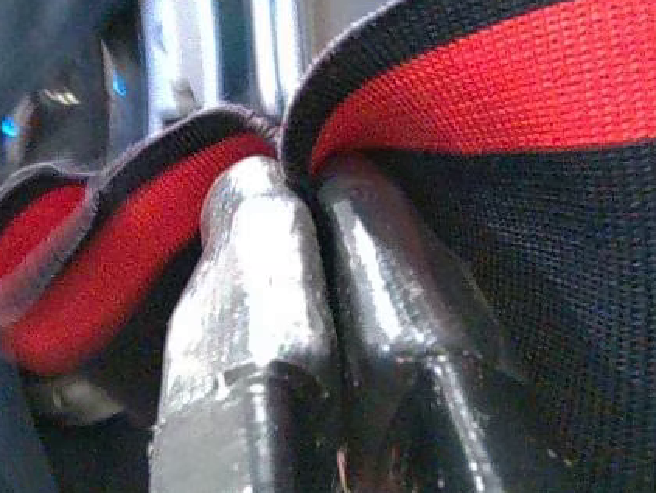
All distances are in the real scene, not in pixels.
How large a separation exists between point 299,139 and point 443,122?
0.018 m

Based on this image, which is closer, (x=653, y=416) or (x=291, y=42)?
(x=653, y=416)

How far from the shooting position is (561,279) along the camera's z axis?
81 millimetres

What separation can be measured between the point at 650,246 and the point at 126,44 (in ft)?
0.836

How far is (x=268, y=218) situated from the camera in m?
0.068

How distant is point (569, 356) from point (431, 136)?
1.29 inches

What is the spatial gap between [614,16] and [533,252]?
0.103 feet

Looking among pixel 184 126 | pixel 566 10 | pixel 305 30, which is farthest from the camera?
pixel 305 30

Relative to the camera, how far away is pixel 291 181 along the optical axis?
0.080 m

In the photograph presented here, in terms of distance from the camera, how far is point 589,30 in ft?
0.209

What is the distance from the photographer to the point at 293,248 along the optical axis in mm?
64

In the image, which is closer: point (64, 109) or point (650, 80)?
point (650, 80)

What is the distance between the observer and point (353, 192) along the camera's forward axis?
0.073m

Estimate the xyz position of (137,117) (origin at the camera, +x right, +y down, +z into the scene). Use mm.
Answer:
(-91, -62, 287)

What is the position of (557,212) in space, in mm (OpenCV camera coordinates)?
(27, -4, 78)

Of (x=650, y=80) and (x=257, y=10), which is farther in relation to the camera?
(x=257, y=10)

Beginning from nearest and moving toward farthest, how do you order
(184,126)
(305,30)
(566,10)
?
(566,10)
(184,126)
(305,30)

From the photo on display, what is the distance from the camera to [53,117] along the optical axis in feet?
0.896

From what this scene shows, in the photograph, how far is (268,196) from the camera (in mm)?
72

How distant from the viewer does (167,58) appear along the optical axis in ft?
0.894

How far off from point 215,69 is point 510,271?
213 millimetres

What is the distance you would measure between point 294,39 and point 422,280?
0.223m

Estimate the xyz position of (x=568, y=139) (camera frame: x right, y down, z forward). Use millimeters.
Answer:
(26, -12, 71)
